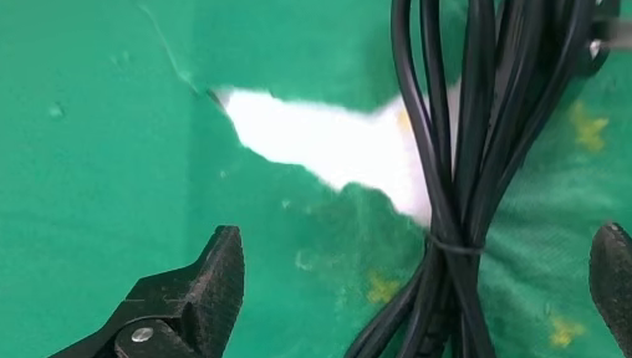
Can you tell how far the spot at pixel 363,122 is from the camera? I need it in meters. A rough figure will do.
0.21 meters
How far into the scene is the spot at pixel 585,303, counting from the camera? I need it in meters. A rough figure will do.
0.19 meters
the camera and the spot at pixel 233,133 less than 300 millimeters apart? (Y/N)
Y
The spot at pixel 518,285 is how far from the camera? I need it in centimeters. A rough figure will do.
20 centimeters
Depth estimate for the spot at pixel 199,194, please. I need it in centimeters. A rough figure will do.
24 centimeters
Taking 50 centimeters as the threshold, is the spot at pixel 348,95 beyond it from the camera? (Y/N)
N
